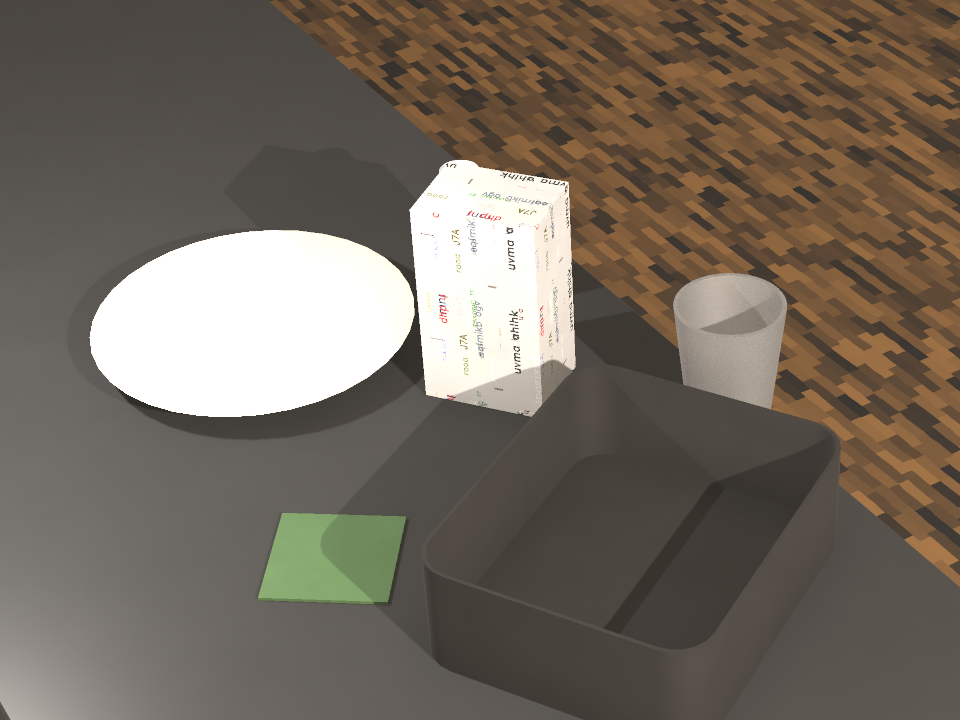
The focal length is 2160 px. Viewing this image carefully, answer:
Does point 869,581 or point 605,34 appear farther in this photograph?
point 605,34

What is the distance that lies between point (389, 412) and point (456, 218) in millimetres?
171

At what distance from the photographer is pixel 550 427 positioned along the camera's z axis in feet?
4.774

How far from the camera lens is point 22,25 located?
2.115 m

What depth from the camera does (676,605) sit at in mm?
1385

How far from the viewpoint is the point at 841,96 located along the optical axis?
129.94 inches

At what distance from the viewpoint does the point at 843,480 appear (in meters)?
2.559

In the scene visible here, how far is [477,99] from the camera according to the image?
3357mm

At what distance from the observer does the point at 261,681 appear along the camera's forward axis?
4.444 ft

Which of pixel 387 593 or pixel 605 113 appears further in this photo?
pixel 605 113

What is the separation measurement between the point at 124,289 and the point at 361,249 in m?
0.189

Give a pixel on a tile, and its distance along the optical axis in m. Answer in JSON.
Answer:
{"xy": [333, 558], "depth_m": 1.442}

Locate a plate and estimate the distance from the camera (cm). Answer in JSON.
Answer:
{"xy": [252, 323], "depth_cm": 166.9}

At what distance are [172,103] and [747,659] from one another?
2.932ft

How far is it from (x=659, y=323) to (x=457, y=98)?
690mm

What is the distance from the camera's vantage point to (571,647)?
4.203ft

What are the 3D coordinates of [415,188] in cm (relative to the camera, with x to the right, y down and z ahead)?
(-5.5, -14.5, 182.5)

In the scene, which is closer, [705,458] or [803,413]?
[705,458]

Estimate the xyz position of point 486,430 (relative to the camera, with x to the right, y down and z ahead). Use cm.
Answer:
(0.5, 5.1, 155.0)
